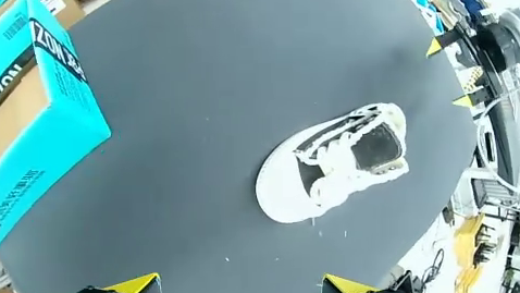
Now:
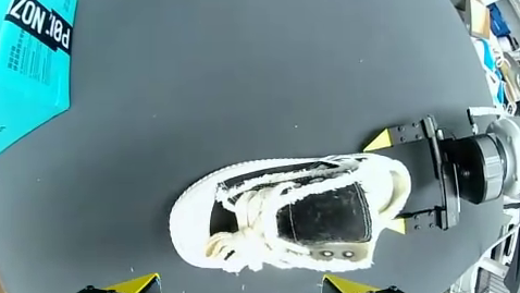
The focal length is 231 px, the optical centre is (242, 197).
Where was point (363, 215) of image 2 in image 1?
[394, 139]
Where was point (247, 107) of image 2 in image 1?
[279, 94]
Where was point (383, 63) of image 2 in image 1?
[353, 37]
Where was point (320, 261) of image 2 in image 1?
[381, 176]
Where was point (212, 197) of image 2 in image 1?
[295, 161]
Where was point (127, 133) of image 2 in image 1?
[188, 139]
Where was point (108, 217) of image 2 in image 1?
[191, 219]
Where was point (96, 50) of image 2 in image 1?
[119, 75]
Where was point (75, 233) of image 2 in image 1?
[157, 251]
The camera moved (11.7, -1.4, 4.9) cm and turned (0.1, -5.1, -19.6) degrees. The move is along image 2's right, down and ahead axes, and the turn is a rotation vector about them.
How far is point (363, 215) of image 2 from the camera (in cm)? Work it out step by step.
In image 1: (394, 139)
Lens distortion: too large to triangulate
Estimated depth: about 15.2 cm
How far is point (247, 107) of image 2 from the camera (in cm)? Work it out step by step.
In image 1: (279, 94)
Lens distortion: too large to triangulate
Estimated depth: about 23.8 cm
